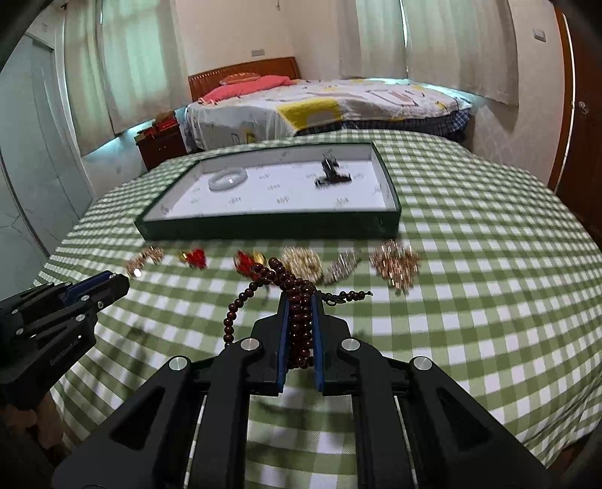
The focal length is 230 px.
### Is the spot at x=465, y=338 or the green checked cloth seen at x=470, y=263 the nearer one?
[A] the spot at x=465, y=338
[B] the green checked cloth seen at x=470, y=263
[A] the spot at x=465, y=338

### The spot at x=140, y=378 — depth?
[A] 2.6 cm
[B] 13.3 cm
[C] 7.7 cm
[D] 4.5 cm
[B] 13.3 cm

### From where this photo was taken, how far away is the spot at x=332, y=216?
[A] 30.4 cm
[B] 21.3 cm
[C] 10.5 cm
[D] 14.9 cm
[B] 21.3 cm

